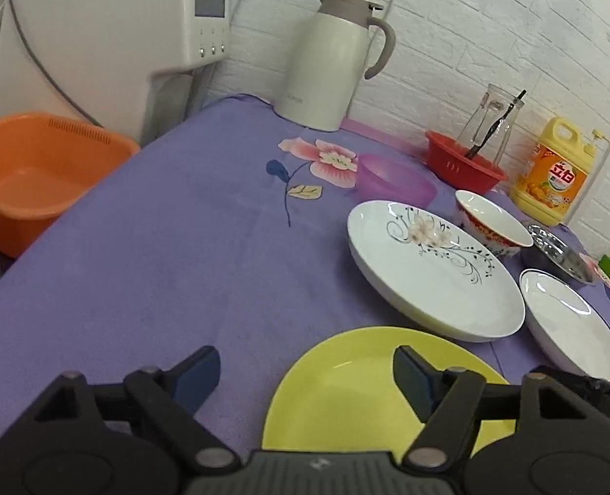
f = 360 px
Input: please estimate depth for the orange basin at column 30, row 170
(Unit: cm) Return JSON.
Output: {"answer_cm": 52.8}
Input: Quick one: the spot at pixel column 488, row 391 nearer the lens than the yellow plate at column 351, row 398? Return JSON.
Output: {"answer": true}
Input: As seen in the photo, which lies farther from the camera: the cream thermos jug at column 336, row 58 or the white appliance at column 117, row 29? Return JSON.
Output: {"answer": "cream thermos jug"}
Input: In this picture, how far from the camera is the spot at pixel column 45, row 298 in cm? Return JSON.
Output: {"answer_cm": 17.1}
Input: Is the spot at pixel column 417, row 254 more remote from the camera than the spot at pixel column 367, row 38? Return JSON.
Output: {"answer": false}
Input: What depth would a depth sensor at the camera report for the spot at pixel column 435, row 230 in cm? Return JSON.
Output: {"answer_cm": 36.7}
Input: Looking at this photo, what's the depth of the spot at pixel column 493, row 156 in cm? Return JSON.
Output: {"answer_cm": 59.2}
